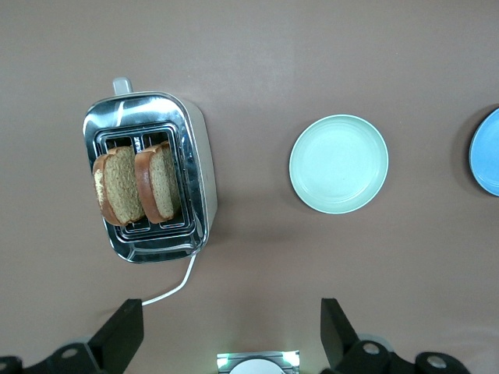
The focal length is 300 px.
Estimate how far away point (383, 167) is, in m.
0.605
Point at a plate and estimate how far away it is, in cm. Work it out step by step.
Position in the image: (338, 160)
Edge pixels: (338, 114), (338, 213)
Span in the image = 213 - 114 = 99 px
Real span ≈ 20.0 cm
Depth = focal length · real span / span in the image = 300 · 20.0 / 99 = 60.6 cm
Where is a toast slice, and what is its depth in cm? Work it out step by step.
Position in the image: (115, 182)
Edge pixels: (111, 148), (123, 225)
Span in the image = √((123 - 111)² + (225 - 148)²) = 78 px
Real span ≈ 10.7 cm
Depth = focal length · real span / span in the image = 300 · 10.7 / 78 = 41.2 cm
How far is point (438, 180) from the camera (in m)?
0.631
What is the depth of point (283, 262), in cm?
66.6
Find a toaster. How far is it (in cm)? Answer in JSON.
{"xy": [137, 120], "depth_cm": 41.1}
